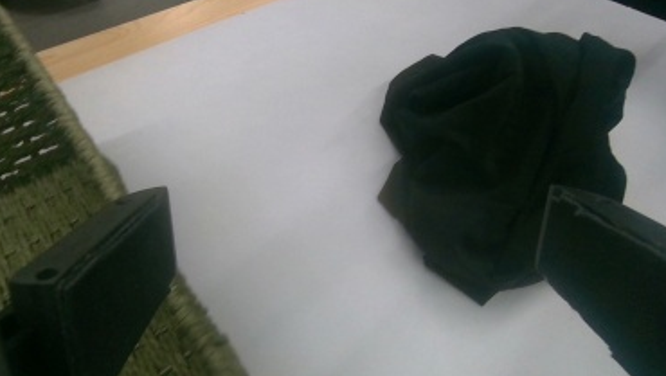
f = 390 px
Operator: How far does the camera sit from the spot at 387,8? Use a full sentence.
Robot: The distance from the camera to the spot at 387,8 comes out to 0.463 m.
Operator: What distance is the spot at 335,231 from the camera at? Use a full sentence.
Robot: The z-distance from the camera to the spot at 335,231 is 0.272 m.
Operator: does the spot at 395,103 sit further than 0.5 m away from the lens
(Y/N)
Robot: N.
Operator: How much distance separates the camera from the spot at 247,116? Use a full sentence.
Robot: The picture puts the spot at 247,116 at a depth of 0.335 m.
